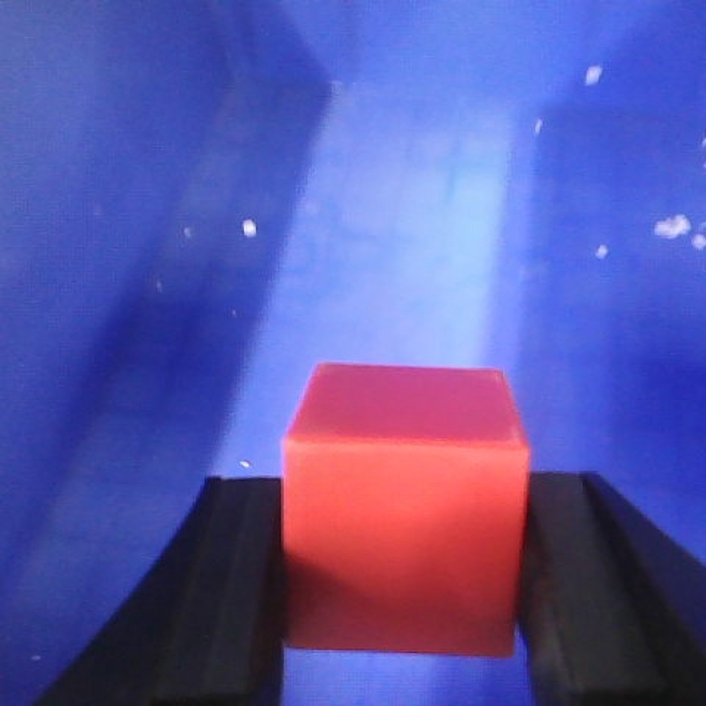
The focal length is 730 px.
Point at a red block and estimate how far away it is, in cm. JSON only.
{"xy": [405, 459], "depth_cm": 9.7}
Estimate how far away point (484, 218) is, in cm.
40.3
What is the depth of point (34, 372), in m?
0.30
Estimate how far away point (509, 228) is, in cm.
39.9
